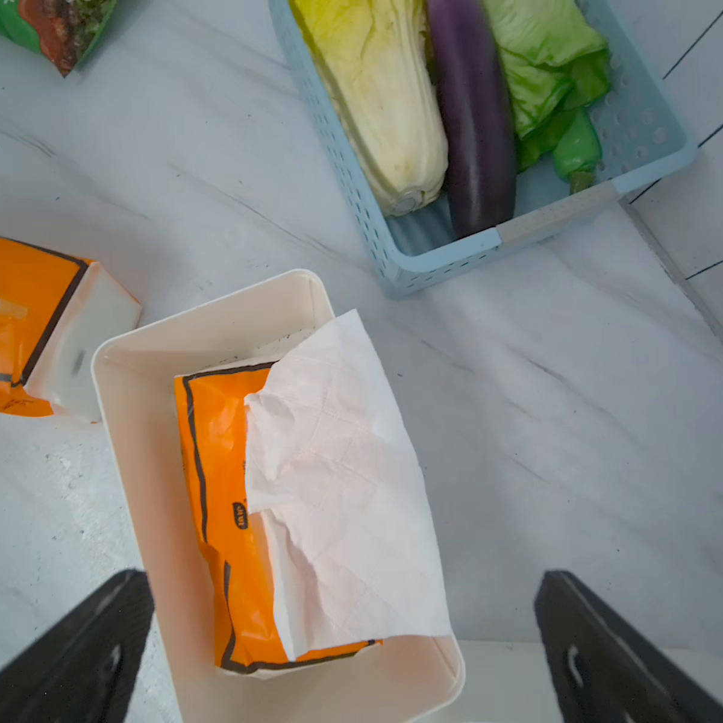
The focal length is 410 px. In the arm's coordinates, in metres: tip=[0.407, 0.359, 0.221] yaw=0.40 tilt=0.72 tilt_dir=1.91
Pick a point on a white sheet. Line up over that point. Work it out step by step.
White sheet: pixel (338, 476)
Spot straight below the gripper: (336, 532)
Error right in the image ≈ 0.000 m
Error up in the image ≈ 0.024 m
Image right, in the arm's axes = (cos(yaw), sin(yaw)) = (cos(0.40), sin(0.40)) = (0.921, 0.389)
Image up, in the arm's axes = (-sin(yaw), cos(yaw)) = (-0.389, 0.921)
Move = error right · image right + error up · image up = 0.000 · (0.921, 0.389) + 0.024 · (-0.389, 0.921) = (-0.009, 0.022) m
Goal = tip + move = (0.407, 0.359) + (-0.009, 0.022) = (0.398, 0.381) m
Length of the move = √((-0.009)² + 0.022²) = 0.024 m
Lined up before the move (within 0.02 m)? 0.024 ≥ 0.02, so no
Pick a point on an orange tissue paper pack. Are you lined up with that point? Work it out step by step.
Orange tissue paper pack: pixel (220, 489)
Spot straight below the gripper: (336, 532)
Error right in the image ≈ -0.061 m
Error up in the image ≈ 0.017 m
Image right, in the arm's axes = (cos(yaw), sin(yaw)) = (cos(0.40), sin(0.40)) = (0.921, 0.389)
Image up, in the arm's axes = (-sin(yaw), cos(yaw)) = (-0.389, 0.921)
Move = error right · image right + error up · image up = -0.061 · (0.921, 0.389) + 0.017 · (-0.389, 0.921) = (-0.063, -0.008) m
Goal = tip + move = (0.407, 0.359) + (-0.063, -0.008) = (0.344, 0.351) m
Length of the move = √((-0.063)² + (-0.008)²) = 0.064 m
Lined up (within 0.02 m)? 0.064 ≥ 0.02, so no
